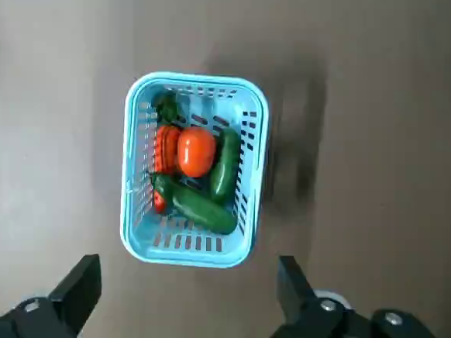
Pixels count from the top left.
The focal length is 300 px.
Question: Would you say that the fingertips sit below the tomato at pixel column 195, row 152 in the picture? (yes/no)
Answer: yes

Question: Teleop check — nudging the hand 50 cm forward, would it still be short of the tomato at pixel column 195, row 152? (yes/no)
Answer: no

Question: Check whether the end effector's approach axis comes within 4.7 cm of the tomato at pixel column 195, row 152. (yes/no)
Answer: yes

